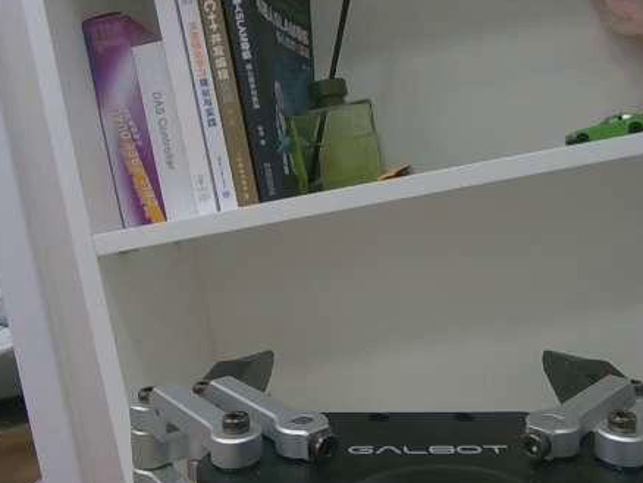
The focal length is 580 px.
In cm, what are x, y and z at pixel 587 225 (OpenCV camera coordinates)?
(33.2, -2.0, 69.0)

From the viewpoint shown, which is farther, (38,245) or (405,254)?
(38,245)

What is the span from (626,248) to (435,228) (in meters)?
0.240

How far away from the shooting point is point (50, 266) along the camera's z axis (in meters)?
0.785

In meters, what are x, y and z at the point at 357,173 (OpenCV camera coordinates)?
(0.038, -0.070, 0.599)

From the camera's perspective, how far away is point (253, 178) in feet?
1.794

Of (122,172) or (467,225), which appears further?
(467,225)

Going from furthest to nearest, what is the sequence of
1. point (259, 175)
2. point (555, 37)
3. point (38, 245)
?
1. point (38, 245)
2. point (555, 37)
3. point (259, 175)

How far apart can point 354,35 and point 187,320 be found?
0.398 meters

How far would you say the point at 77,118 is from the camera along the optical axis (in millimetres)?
527

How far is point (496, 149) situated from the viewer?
69.8 centimetres

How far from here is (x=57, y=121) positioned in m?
0.510

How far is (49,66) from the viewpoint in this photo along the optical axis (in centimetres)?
50.7

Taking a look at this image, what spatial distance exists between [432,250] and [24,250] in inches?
20.53

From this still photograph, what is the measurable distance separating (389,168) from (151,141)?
290 mm

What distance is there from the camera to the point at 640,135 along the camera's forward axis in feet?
1.484

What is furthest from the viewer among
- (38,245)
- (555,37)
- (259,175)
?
(38,245)

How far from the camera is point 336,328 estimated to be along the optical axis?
0.740 meters

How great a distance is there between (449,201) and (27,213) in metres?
0.542

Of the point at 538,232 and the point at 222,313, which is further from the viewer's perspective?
the point at 222,313

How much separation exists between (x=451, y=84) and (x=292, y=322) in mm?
359

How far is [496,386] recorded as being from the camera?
28.37 inches

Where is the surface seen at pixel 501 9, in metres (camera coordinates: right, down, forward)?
(0.221, -0.286, 0.685)
